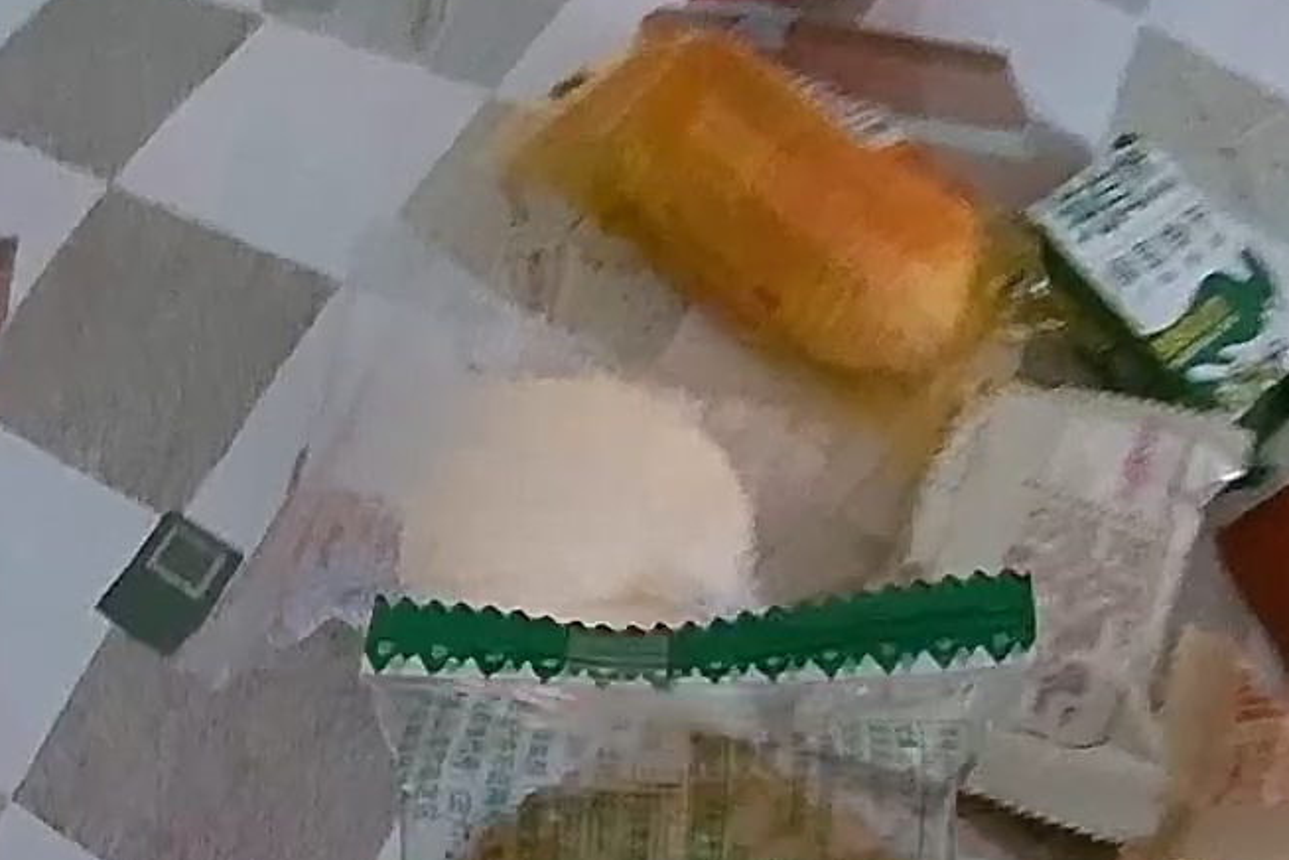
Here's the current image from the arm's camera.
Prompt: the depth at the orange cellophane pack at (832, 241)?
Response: Estimated at 8.1 in.

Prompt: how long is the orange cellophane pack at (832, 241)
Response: It measures roughly 3.6 in.

